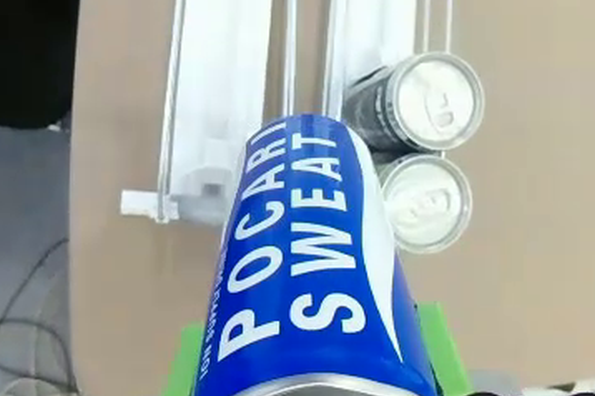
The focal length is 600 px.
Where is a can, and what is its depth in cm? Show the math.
Position in the image: (422, 102)
Endpoints: (412, 58), (416, 151)
Span in the image = sqrt((416 - 412)**2 + (151 - 58)**2) = 93 px
Real span ~ 5.1 cm
Distance from the camera = focal length * real span / span in the image = 600 * 5.1 / 93 = 32.9 cm
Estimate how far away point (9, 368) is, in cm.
127.8
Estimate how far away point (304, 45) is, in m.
0.461
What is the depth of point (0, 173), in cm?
128.9
